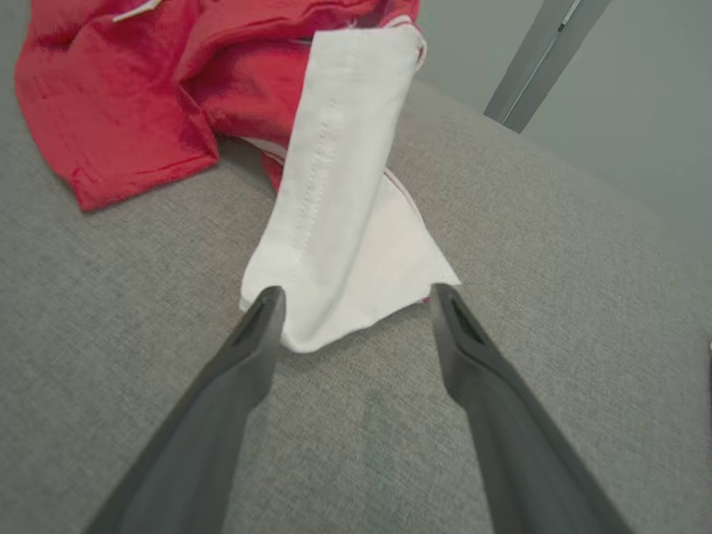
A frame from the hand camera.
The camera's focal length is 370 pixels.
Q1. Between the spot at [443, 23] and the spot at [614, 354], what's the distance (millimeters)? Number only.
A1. 574

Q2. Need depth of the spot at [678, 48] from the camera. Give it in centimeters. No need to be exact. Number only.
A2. 47

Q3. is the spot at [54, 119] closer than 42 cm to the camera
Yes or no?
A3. Yes

